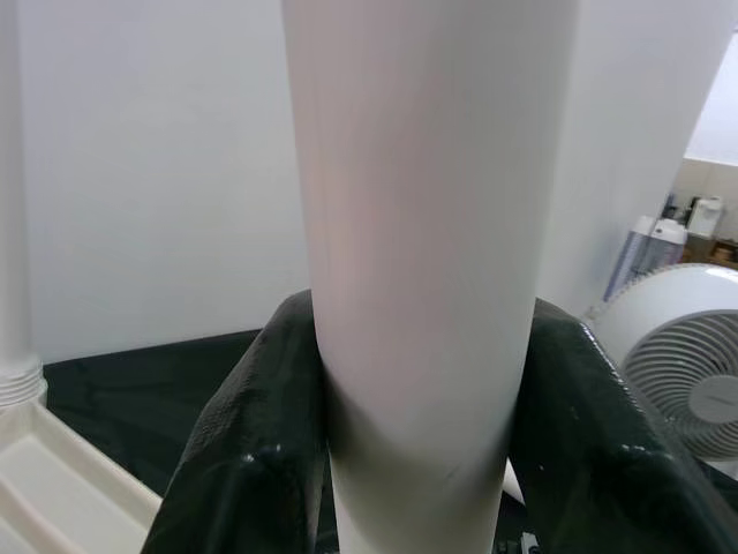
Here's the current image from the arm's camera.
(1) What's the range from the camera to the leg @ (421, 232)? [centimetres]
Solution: 5.5 cm
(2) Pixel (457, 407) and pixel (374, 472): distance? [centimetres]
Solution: 1.8 cm
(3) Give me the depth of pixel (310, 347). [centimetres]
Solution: 6.8 cm
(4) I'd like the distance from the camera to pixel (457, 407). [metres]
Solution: 0.063 m
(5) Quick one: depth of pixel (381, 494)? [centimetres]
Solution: 7.2 cm
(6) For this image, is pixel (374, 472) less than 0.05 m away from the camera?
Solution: No
